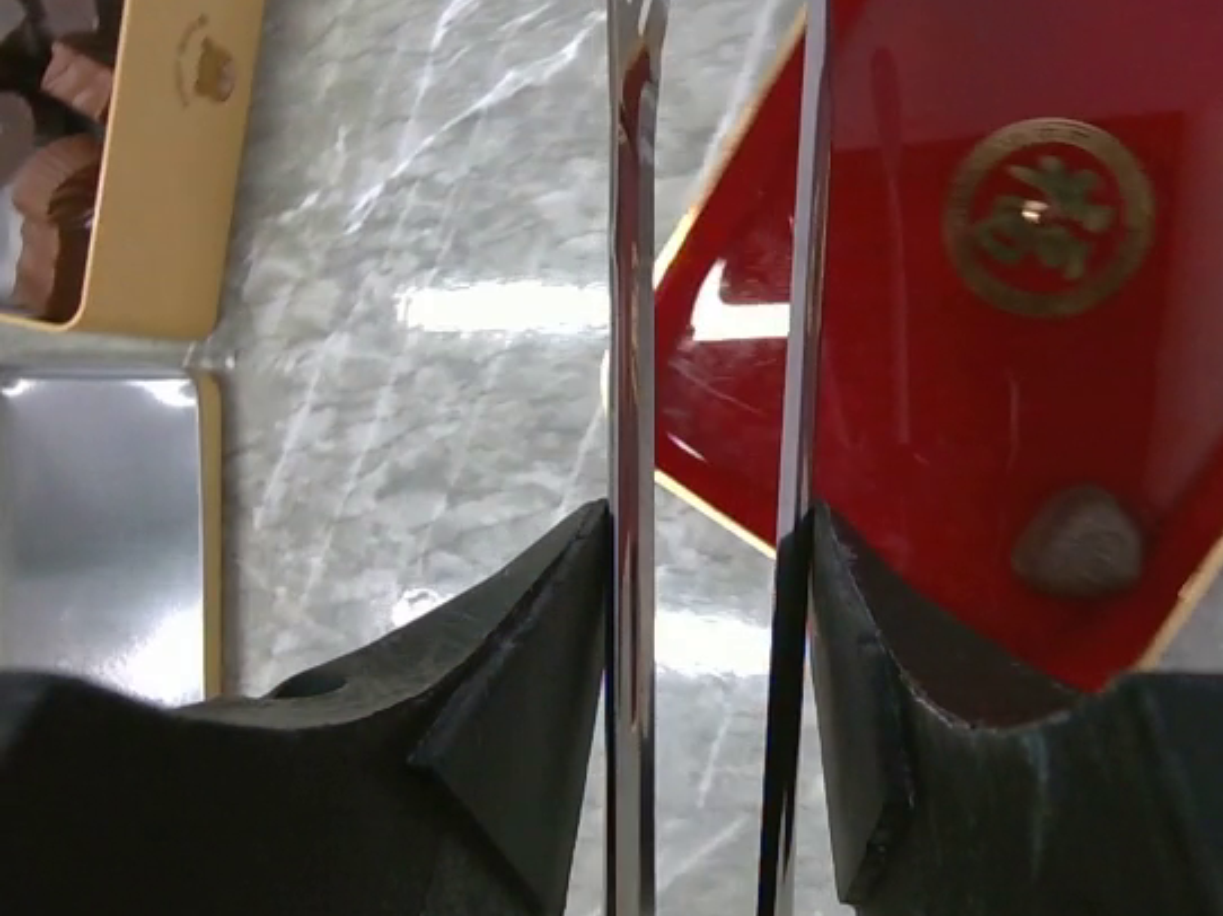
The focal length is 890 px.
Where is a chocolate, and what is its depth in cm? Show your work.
Position in the image: (1079, 547)
Endpoints: (1018, 541), (1142, 541)
Span in pixels = 1142 − 1018 = 124 px
Physical span ≈ 3.2 cm
Depth = focal length × physical span / span in pixels = 890 × 3.2 / 124 = 23.0 cm
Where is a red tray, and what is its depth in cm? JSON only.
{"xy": [1140, 55], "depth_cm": 24.2}
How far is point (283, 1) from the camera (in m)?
0.311
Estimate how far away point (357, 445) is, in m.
0.305
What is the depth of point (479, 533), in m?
0.294
